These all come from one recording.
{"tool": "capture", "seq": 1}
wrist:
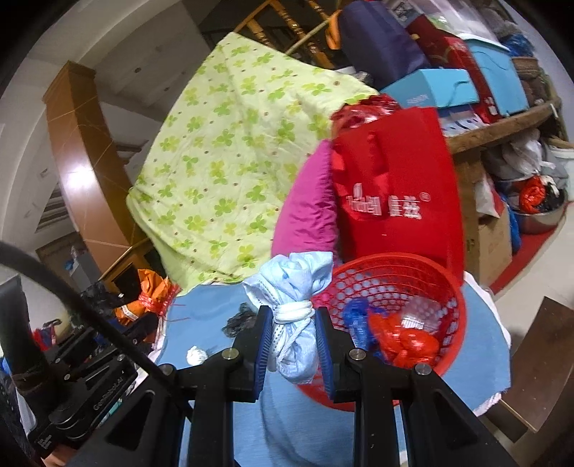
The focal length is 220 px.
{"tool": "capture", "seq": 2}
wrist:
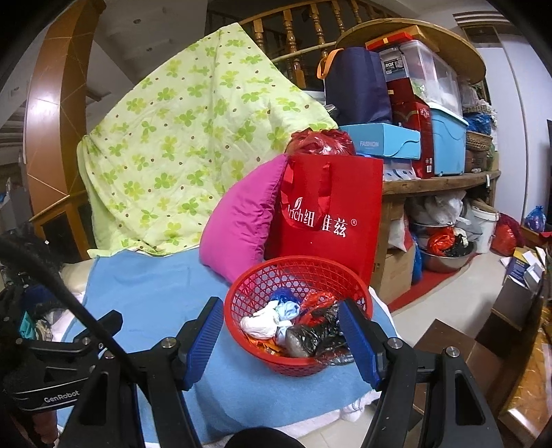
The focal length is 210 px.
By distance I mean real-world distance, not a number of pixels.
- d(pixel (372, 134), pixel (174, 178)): 39.4 inches
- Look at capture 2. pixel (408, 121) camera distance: 24.8 inches
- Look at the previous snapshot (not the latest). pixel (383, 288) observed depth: 13.5 inches
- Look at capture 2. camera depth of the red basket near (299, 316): 11.9 inches
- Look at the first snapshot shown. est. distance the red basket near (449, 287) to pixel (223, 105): 51.3 inches
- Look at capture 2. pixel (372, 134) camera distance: 23.1 inches
